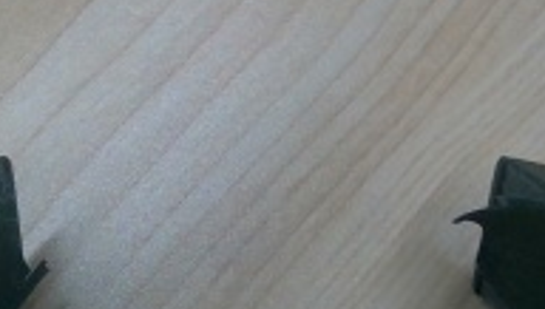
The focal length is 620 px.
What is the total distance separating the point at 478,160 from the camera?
11.8cm

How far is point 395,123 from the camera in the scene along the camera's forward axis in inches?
4.74

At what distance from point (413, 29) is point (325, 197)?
0.044m

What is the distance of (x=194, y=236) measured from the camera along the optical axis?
104 millimetres

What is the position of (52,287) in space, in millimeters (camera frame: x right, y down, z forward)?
(-36, 22, 97)

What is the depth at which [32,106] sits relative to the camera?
115mm

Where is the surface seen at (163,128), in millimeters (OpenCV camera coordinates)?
(-21, -5, 115)

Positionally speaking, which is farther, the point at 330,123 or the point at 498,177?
the point at 330,123

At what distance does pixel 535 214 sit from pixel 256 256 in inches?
1.68

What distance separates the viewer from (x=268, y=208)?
10.9 centimetres

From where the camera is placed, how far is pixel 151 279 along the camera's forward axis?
100mm

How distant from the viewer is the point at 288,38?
129 mm

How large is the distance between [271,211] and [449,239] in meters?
0.031

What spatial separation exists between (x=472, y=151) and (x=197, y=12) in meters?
0.061

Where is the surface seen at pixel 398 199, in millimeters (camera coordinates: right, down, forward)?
(22, 8, 112)

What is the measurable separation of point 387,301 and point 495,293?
1.7 cm

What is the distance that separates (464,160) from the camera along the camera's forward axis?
11.8 centimetres

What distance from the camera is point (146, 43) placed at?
0.410 ft

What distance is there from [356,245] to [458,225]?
1.9 centimetres
